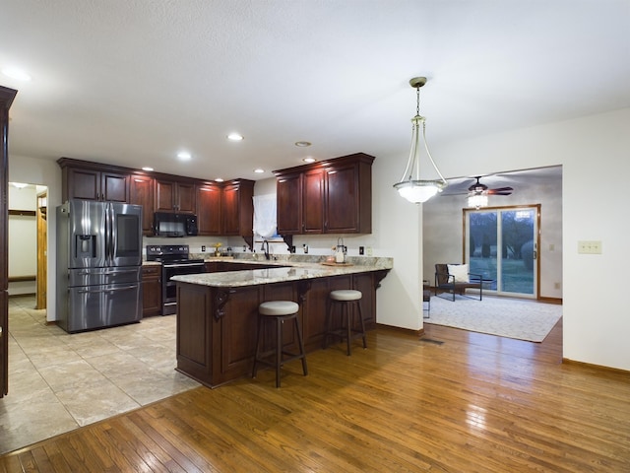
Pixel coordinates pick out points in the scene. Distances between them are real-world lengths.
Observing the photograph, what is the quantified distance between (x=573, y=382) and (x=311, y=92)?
3.30 m

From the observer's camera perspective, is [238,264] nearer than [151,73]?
No

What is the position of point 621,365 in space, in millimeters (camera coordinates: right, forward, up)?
(2797, 3109, -1172)

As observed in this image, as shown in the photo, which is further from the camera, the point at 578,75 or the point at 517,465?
the point at 578,75

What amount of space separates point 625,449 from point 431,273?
669cm

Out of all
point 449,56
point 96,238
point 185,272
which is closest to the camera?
point 449,56

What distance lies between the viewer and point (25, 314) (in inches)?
219

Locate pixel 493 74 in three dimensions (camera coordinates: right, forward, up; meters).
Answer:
(1.26, 2.40, 1.14)

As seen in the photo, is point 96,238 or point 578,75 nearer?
point 578,75

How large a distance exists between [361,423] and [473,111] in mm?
2764

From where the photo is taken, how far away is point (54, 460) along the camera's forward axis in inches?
75.4

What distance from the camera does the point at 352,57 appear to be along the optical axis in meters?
2.18

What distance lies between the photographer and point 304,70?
7.68 ft

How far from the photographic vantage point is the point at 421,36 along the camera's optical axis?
6.43 feet

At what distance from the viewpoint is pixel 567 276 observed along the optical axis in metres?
3.39

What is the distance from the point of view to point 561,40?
200 cm

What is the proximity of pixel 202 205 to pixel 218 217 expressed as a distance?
38cm

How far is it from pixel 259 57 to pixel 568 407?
3.28 metres

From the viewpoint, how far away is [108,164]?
200 inches

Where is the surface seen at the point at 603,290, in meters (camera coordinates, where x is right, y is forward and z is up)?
(2.71, 3.20, -0.50)

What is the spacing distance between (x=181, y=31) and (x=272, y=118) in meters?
1.40

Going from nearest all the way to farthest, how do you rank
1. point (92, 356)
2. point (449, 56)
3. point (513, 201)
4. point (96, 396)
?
point (449, 56) → point (96, 396) → point (92, 356) → point (513, 201)

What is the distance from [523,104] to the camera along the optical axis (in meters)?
2.95
